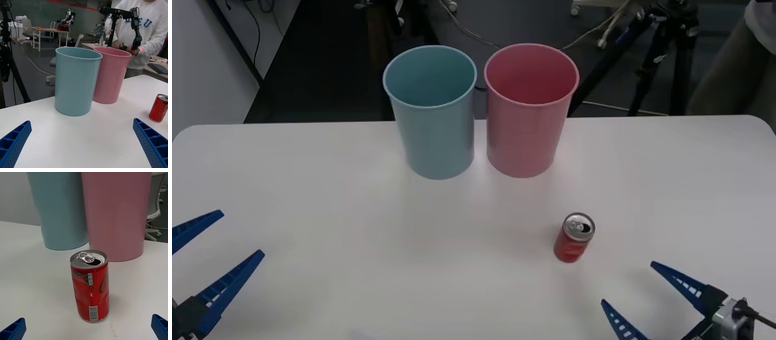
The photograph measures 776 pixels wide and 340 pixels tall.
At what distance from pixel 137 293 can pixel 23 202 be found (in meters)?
1.66

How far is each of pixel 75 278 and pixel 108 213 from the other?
197 millimetres

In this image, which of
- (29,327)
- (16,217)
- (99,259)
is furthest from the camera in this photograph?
(16,217)

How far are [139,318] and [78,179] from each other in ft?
1.20

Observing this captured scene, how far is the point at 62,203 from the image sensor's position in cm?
45.6

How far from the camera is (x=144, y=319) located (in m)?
0.26

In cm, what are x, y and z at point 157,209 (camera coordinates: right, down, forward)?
(104.5, -65.1, 243.7)

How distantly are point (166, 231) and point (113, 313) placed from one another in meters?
2.92

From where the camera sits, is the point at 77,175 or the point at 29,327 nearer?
the point at 29,327

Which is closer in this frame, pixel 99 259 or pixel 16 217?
pixel 99 259

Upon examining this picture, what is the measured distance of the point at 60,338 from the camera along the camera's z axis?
0.24 metres

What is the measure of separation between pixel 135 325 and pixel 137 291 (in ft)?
0.27

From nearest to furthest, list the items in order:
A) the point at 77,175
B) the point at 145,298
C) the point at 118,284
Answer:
the point at 145,298 → the point at 118,284 → the point at 77,175

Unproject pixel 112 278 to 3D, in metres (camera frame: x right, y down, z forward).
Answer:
(0.061, 0.049, 0.364)

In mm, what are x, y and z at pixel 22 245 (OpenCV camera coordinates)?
(-208, -36, 585)

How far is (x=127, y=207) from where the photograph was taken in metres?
0.36

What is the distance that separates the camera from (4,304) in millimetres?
318

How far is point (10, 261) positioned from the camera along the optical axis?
482mm

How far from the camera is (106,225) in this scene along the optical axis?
0.39 meters

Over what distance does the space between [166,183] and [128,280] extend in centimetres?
701.2

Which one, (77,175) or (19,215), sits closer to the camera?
(77,175)

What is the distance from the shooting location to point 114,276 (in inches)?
14.49

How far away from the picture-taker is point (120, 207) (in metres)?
0.36
